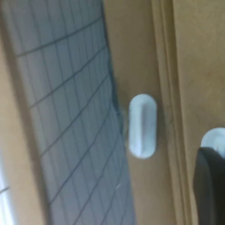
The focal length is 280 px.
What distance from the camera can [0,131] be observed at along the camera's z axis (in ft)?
0.71

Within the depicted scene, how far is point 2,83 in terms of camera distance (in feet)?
0.66

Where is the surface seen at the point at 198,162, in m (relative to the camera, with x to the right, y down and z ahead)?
(0.035, 0.021, 0.117)

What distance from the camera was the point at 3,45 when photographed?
19.2 centimetres

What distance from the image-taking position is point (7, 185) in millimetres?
232

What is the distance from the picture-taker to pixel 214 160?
10.2cm

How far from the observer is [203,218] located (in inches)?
4.04

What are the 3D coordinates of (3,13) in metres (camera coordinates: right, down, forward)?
(-0.072, -0.066, 0.189)

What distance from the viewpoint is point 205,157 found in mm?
109

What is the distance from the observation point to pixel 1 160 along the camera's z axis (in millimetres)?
225

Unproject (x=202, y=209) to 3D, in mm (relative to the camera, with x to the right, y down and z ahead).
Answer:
(34, 37, 107)

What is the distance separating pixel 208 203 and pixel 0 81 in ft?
0.54

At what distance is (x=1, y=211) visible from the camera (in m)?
0.23
